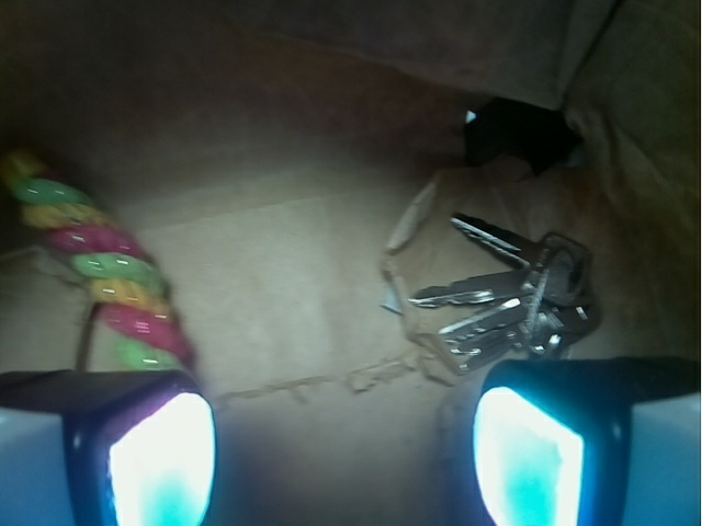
Which one is deeper in the image, pixel x=412, y=145 or pixel x=20, y=304?
Answer:
pixel x=412, y=145
Which one is deeper in the image, pixel x=81, y=52 or the shiny silver metal keys @ x=516, y=297?
Answer:
shiny silver metal keys @ x=516, y=297
Say the depth of pixel x=397, y=347. [mm] Digits only.
Answer:
117
I want to know how far pixel x=355, y=83 is from the camera. [mm] Digits only.
Answer:
120
Along the viewing direction, how far away is pixel x=61, y=297? [mm] Digits only.
Answer:
104
Give the depth of pixel x=74, y=225 relative to the camera. [mm] Digits only.
Answer:
98
